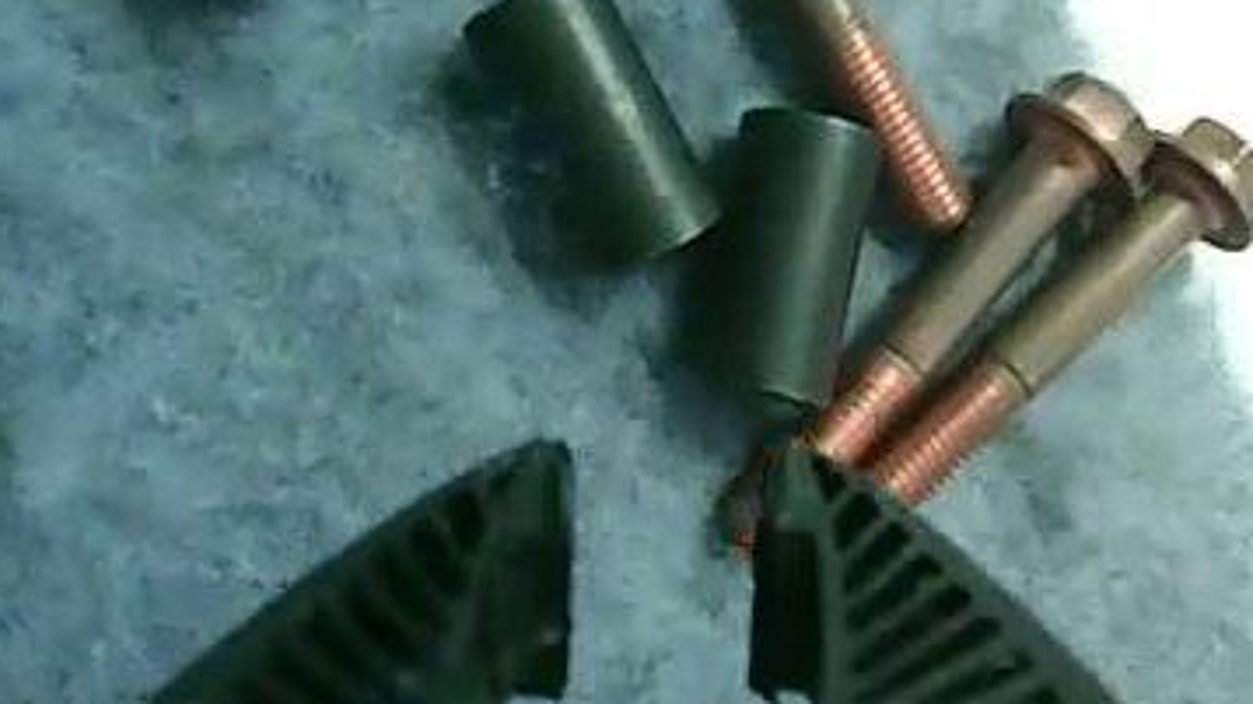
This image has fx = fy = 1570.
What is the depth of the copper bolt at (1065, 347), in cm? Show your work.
True size ≈ 5.4 cm
Endpoints: (968, 458), (1244, 145)
Apparent size = √((1244 - 968)² + (458 - 145)²) = 417 px
Distance from the camera = focal length · true size / apparent size = 1570 · 5.4 / 417 = 20.3 cm
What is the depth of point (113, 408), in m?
0.17
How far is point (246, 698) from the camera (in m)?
0.10
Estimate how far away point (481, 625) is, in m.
0.11
